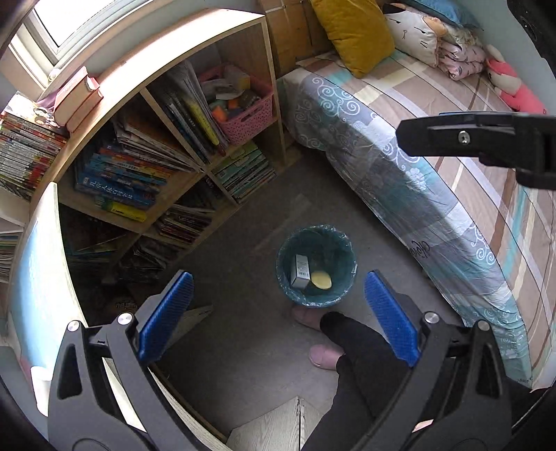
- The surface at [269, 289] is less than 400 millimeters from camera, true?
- no
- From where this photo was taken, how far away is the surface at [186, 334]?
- 815 millimeters
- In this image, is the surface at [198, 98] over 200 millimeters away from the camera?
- yes
